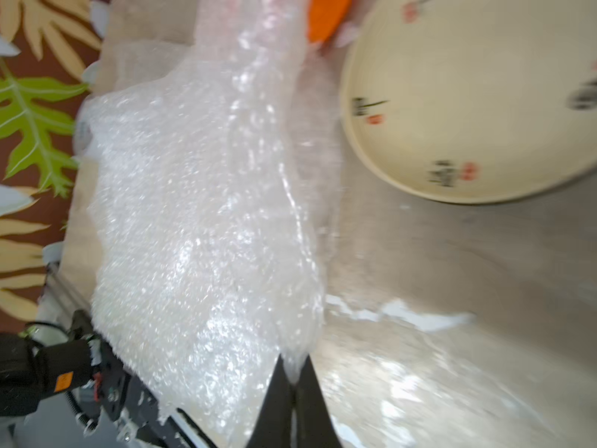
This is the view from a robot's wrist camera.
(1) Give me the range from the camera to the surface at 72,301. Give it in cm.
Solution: 46.8
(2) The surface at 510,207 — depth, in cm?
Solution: 15.2
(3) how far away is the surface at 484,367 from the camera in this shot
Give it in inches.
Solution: 6.1
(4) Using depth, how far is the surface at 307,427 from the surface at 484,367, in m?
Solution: 0.147
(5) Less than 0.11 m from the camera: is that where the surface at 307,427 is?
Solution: yep
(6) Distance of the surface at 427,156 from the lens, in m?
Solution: 0.176
